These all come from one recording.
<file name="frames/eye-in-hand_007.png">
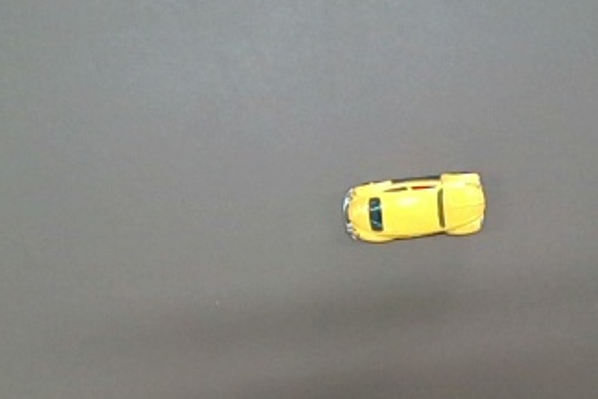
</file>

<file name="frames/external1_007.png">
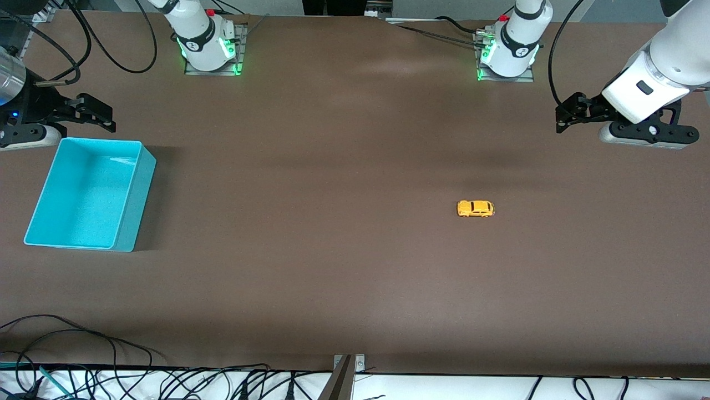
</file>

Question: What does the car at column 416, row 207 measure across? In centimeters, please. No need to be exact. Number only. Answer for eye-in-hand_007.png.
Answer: 4

